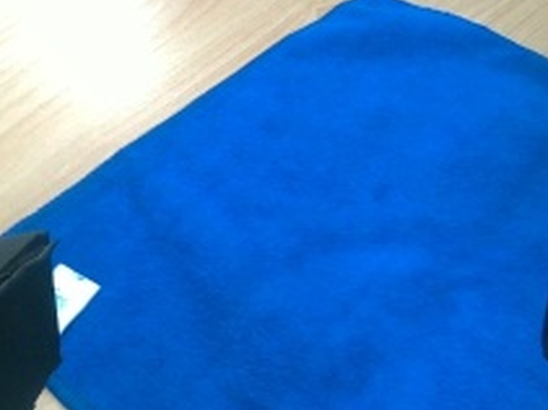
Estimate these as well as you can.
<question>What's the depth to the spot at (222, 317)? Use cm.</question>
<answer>21.8 cm.</answer>
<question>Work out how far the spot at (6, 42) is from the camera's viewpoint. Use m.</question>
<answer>0.308 m.</answer>
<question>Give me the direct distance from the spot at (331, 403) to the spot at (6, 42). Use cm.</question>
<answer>25.8 cm.</answer>
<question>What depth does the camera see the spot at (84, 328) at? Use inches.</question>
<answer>8.3 in.</answer>
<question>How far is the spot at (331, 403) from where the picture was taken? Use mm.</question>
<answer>201 mm.</answer>
